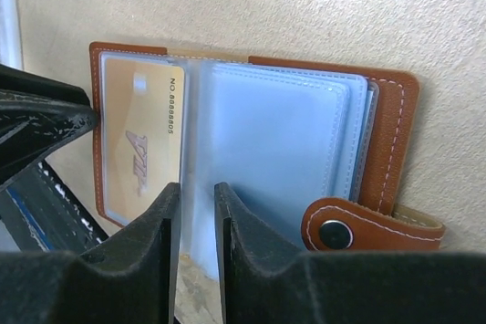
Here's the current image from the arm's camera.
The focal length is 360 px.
how far left or right do the fingers have to go to be in line with the pocketed golden credit card seen at <142, 92>
Use centimetres. A rough figure will do. -> left 3 centimeters
In the direction the gripper is pointing, how far off is the pocketed golden credit card seen at <142, 92>? Use centimetres. A rough figure will do. -> 5 centimeters
